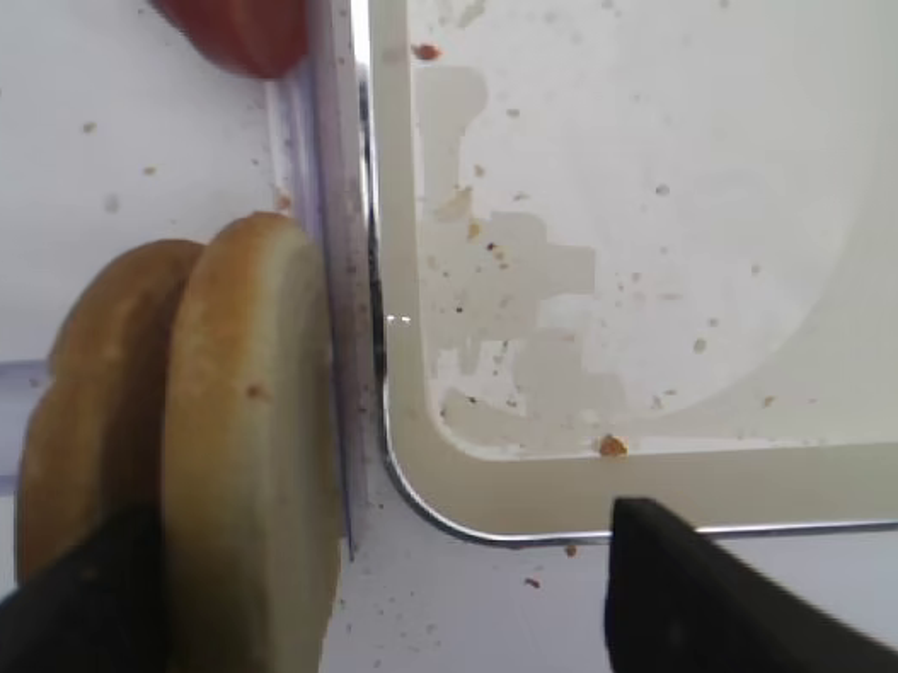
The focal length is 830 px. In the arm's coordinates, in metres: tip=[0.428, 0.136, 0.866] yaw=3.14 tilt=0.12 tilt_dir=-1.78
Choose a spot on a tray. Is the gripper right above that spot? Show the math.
Tray: pixel (650, 237)
Going straight down, the gripper lands at: (379, 417)
Error right in the picture ≈ 0.064 m
Error up in the picture ≈ 0.037 m
Picture right, in the arm's axes = (cos(yaw), sin(yaw)) = (cos(3.14), sin(3.14)) = (-1.000, 0.002)
Picture up, in the arm's axes = (-sin(yaw), cos(yaw)) = (-0.002, -1.000)
Move = error right × picture right + error up × picture up = 0.064 × (-1.000, 0.002) + 0.037 × (-0.002, -1.000) = (-0.064, -0.037) m
Target = tip + move = (0.428, 0.136) + (-0.064, -0.037) = (0.364, 0.099) m
Length of the move = √((-0.064)² + (-0.037)²) = 0.074 m
Lined up (within 0.02 m)? 0.074 ≥ 0.02, so no
